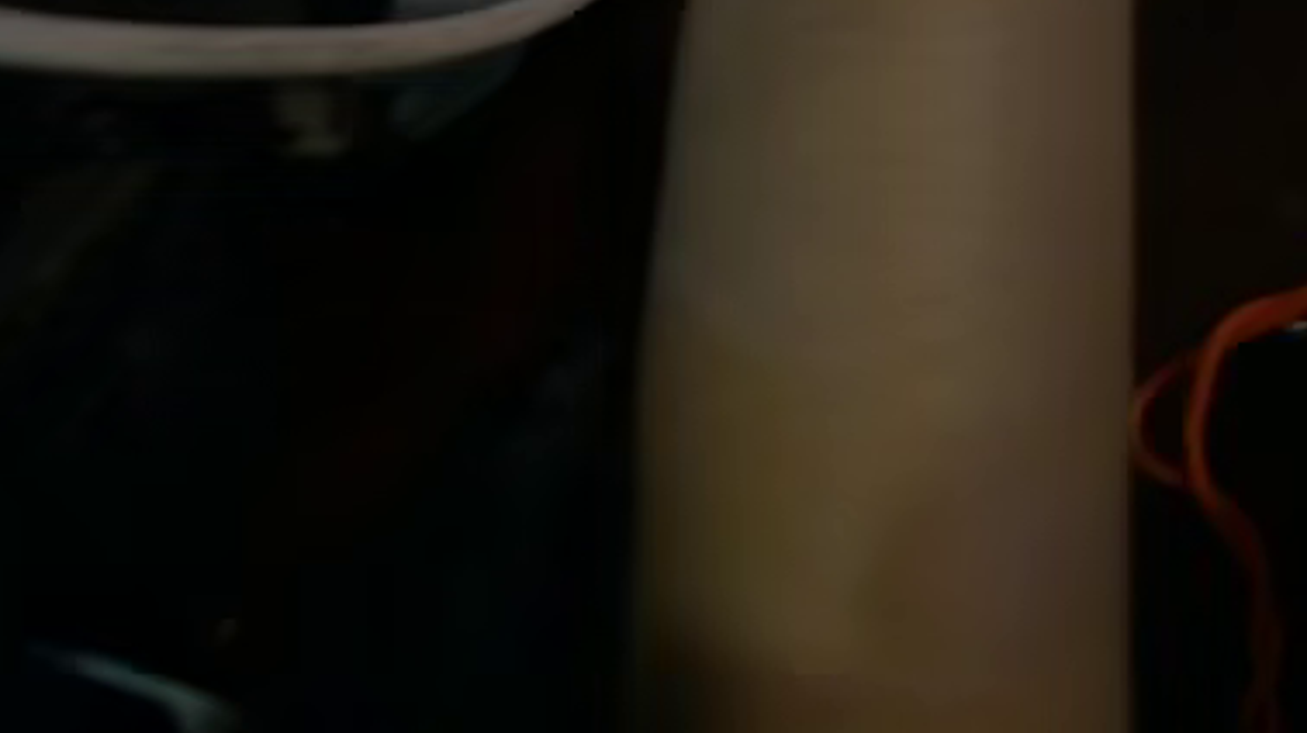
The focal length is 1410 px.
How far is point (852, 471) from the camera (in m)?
0.082
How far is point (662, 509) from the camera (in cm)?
8.9
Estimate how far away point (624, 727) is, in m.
0.086
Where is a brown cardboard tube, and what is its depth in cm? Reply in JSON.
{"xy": [893, 388], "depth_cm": 8.3}
